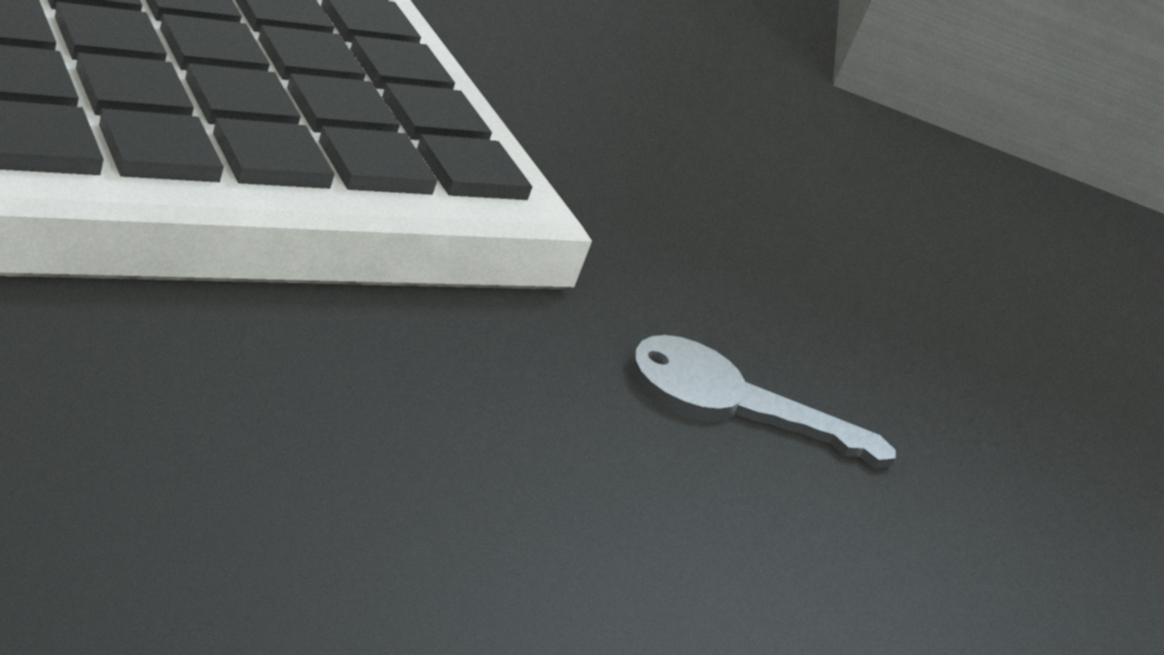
Next: depth of the spot at pixel [852, 38] minus depth of the key near [726, 394]. Answer in cm. A rough figure will do. Number only.
15
At what distance from the camera does the spot at pixel [47, 121] appear? Answer in cm. A rough figure will do. Number only.
25
Give the depth of the spot at pixel [356, 121] relative to the camera. Answer in cm. A rough figure will do. Number only.
28
Between the spot at pixel [1098, 1] and the spot at pixel [274, 563], which is at greater depth?
spot at pixel [1098, 1]
Is the spot at pixel [59, 198] more than 31 centimeters from where the picture was taken? (yes/no)
no
